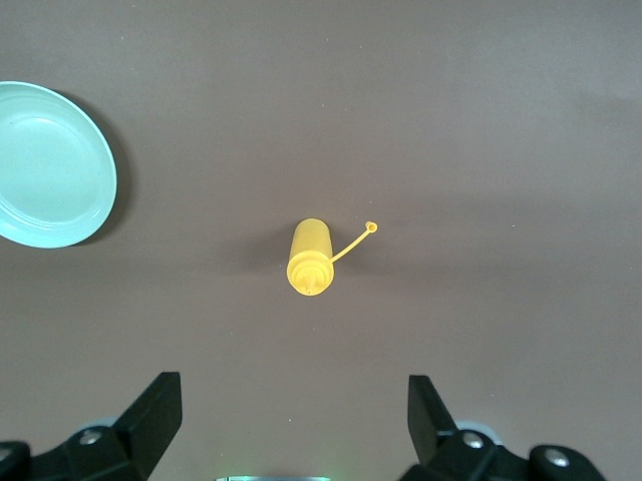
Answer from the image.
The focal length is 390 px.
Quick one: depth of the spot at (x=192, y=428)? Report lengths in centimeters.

62 cm.

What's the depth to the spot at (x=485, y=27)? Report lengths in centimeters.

45 cm.

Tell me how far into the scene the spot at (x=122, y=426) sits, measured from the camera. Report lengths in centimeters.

11 cm.

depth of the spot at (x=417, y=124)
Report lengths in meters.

0.48 m.

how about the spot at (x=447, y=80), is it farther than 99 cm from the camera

No.

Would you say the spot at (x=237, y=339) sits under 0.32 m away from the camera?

No.

